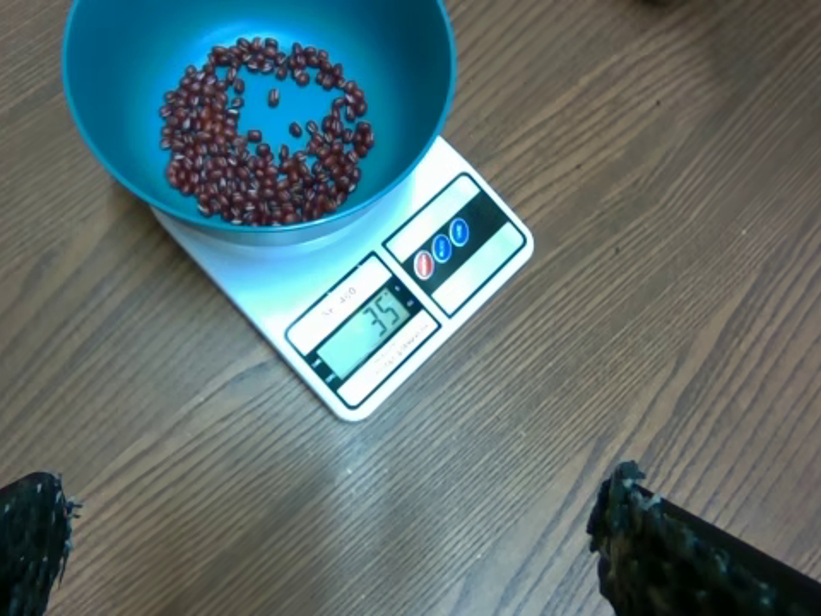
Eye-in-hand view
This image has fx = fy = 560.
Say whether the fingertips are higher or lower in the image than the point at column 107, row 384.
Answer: The fingertips are lower in the image.
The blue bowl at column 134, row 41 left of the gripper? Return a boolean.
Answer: true
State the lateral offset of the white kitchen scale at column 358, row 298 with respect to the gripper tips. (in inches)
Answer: The TCP must translate sideways to align with the white kitchen scale at column 358, row 298, by 0.4 in to the right.
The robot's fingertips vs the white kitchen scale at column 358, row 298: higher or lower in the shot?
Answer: The robot's fingertips are lower in the shot.
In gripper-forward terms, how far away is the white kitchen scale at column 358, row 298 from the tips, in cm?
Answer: The white kitchen scale at column 358, row 298 lies ahead of the gripper tips, along the gripper axis, by 19.9 cm.
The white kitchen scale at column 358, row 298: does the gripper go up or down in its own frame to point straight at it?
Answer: In the gripper's own frame, the vertical direction toward the white kitchen scale at column 358, row 298 is down.
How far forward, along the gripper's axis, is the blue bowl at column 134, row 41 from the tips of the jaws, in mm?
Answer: Along the tool axis, the blue bowl at column 134, row 41 sits beyond the tool tip by 230 mm.
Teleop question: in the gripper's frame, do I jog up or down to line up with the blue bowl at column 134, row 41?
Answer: To aim directly at the blue bowl at column 134, row 41, the end effector must shift, in its own frame, up.
